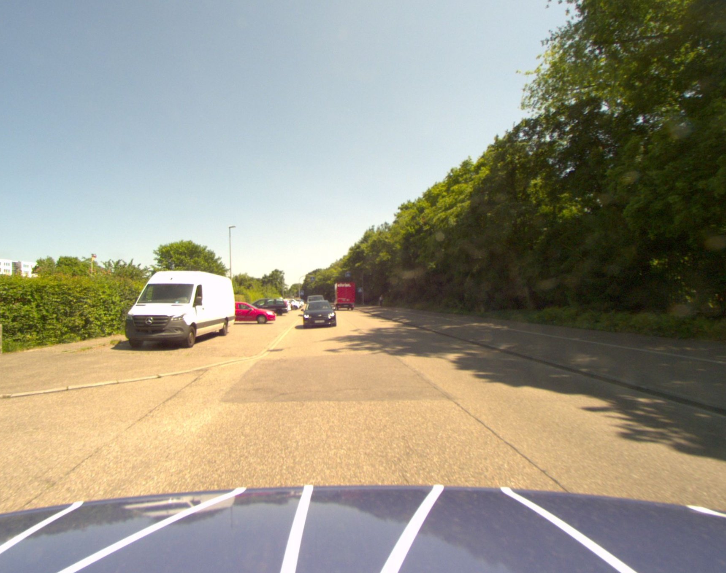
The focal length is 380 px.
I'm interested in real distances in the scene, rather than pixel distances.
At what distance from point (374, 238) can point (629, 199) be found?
51225 millimetres

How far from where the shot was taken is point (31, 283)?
10.6 meters

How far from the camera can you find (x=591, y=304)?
48.7ft

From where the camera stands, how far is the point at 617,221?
13.1 metres

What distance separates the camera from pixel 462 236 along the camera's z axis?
76.7 feet

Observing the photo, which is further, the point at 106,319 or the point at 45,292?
the point at 106,319

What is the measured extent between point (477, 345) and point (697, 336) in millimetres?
4571

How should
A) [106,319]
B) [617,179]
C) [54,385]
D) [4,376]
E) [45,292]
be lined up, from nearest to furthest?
[54,385] → [4,376] → [45,292] → [617,179] → [106,319]

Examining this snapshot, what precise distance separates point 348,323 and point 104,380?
33.1 ft

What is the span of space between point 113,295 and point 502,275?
65.7ft

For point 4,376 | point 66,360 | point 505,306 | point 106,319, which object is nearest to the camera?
point 4,376

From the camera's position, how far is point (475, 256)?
27305 millimetres

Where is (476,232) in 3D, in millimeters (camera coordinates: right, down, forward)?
(6359, -3106, 23695)

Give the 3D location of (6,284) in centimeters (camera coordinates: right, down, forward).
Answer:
(-1022, -7, 964)

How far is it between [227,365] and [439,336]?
6.22 meters

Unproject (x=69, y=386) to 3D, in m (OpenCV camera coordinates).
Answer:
(-5.52, 1.88, 6.44)

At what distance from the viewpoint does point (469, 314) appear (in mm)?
19139

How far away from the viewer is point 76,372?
7.67 m

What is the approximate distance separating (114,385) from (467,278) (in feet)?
73.6

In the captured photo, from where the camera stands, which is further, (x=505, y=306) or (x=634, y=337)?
(x=505, y=306)

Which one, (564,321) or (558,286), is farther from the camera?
(558,286)

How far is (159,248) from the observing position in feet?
157

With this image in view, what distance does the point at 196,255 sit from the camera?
167 feet
